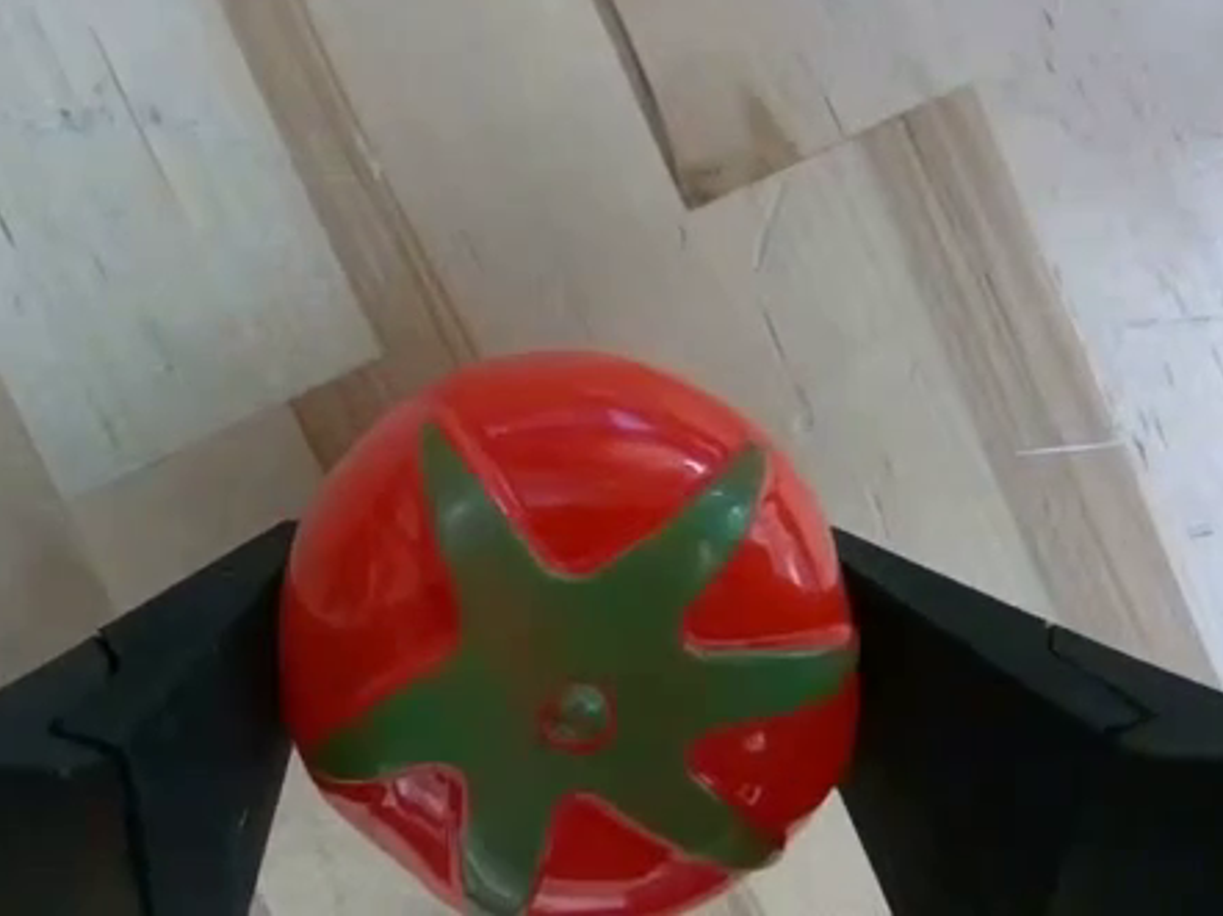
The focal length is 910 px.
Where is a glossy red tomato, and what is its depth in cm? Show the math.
Location: (574, 695)
Opposite edges: (282, 641), (850, 627)
Span in pixels = √((850 - 282)² + (641 - 627)²) = 568 px
True span ≈ 4.8 cm
Depth = focal length · true span / span in pixels = 910 · 4.8 / 568 = 7.7 cm
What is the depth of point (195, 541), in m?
0.113
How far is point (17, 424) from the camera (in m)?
0.111
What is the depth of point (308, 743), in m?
0.077
